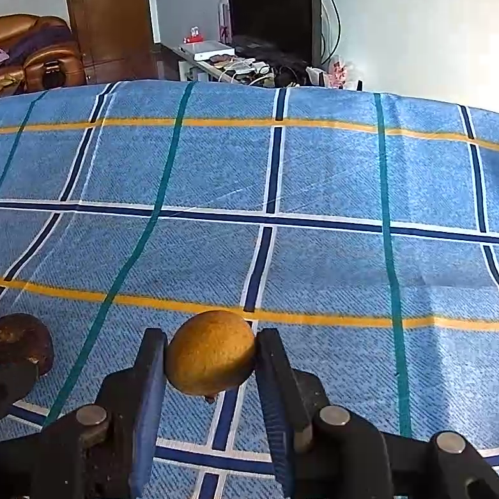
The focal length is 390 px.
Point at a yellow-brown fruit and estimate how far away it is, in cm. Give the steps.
Location: (211, 350)
Edges: (202, 397), (219, 309)
Apparent span = √((219 - 202)² + (397 - 309)²) = 90 px
Real span ≈ 2.6 cm
Distance from the camera = focal length × real span / apparent span = 390 × 2.6 / 90 = 11.3 cm
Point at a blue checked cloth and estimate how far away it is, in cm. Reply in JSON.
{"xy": [331, 246], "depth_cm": 23.4}
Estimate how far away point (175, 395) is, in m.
0.17
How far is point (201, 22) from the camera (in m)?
2.76
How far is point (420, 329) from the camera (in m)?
0.18
